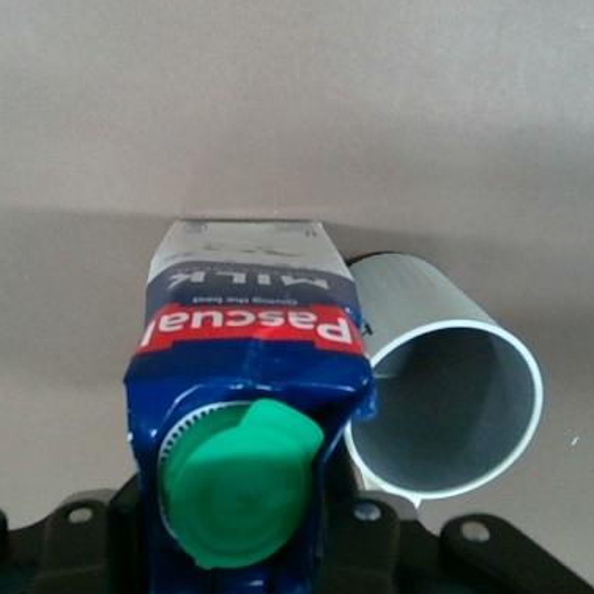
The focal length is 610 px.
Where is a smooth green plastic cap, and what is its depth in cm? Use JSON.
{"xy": [235, 475], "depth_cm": 11.4}
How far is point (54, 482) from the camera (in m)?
0.331
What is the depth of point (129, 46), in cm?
27.1
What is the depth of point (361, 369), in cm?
12.7
